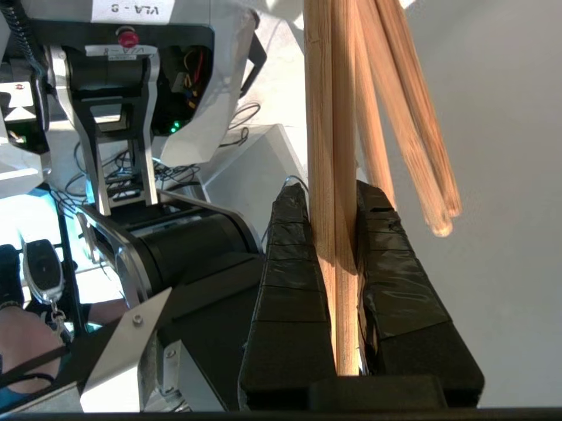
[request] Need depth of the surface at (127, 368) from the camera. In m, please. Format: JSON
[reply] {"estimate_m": 0.363}
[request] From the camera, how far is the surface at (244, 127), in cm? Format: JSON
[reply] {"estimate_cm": 141.5}
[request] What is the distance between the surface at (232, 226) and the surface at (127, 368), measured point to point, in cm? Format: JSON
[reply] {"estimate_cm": 23.3}
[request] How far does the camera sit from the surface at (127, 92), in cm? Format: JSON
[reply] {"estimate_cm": 67.2}
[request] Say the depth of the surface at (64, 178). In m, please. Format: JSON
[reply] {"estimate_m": 1.256}
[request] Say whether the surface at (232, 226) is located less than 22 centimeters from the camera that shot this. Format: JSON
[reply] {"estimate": false}
